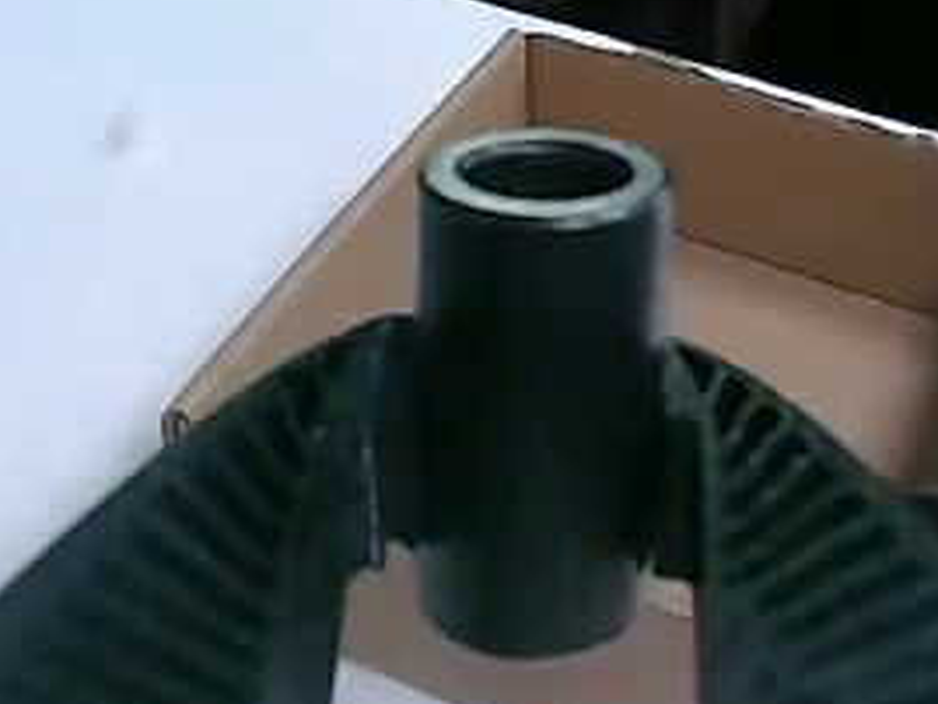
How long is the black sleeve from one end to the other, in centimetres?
4.8cm
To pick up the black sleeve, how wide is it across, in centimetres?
2.1cm
